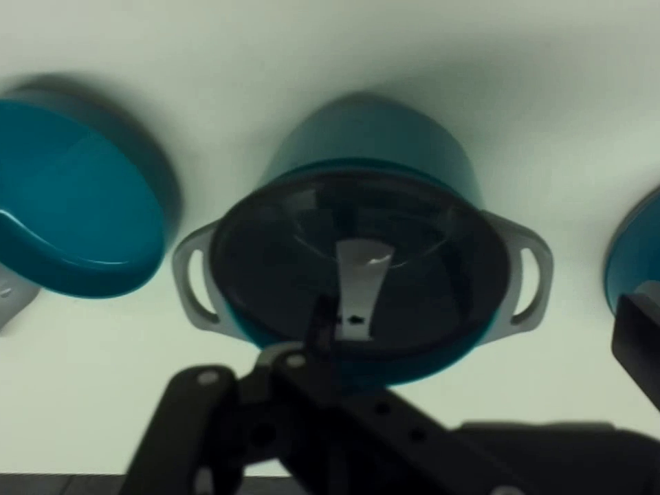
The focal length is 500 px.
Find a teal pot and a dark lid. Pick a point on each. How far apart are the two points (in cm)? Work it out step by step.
Teal pot: pixel (364, 231), depth ≈ 18.0 cm
Dark lid: pixel (275, 255), depth ≈ 19.1 cm
Difference in the image plane ≈ 3.5 cm
Depth difference = 19.1 − 18.0 = 1.1 cm
Distance = √(difference in the image plane² + depth difference²) = √(3.5² + 1.1²) = 3.7 cm
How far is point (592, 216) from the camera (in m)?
0.270
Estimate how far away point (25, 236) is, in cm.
29.0
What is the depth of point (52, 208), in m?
0.284
